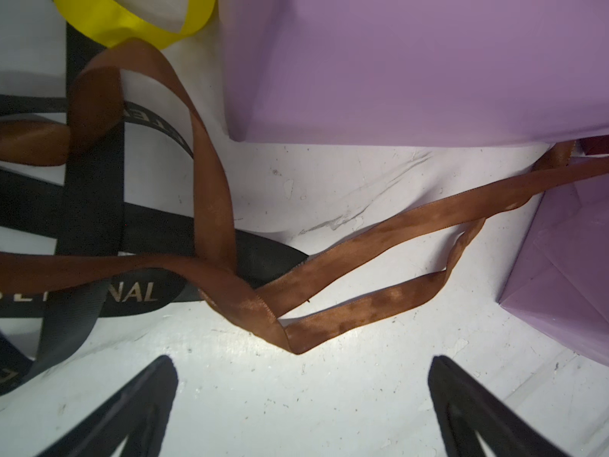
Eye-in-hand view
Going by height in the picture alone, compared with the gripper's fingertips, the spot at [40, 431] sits lower.
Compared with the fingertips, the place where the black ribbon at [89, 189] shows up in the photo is higher.
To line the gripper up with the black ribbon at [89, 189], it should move 11.0 cm left and 4.5 cm up.
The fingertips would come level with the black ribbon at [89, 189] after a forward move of 6.2 cm.
